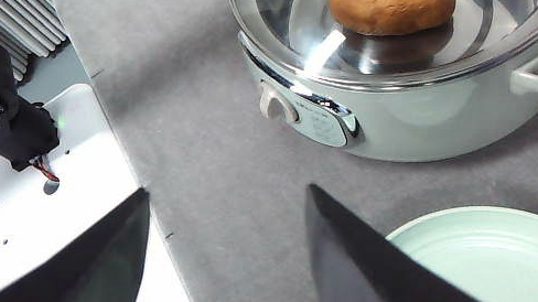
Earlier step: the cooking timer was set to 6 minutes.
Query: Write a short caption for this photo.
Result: A robot gripper reaches over a grey tabletop with a cooking pot and a pale green dish.
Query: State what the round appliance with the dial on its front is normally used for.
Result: It is normally used for heating or cooking food.
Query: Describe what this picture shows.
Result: Two dark gripper fingers extend over a grey surface holding a pale electric pot with a brown bun-like item visible in it and a light green dish, with a white panel and some black hardware on the left.
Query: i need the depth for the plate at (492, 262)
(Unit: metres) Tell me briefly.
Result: 0.342 metres or so.
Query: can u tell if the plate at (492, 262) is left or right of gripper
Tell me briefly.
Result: From what I can see, right.
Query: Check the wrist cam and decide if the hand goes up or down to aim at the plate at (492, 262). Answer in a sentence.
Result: Go down to aim at the plate at (492, 262).
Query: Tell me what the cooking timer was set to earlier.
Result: 6 minutes
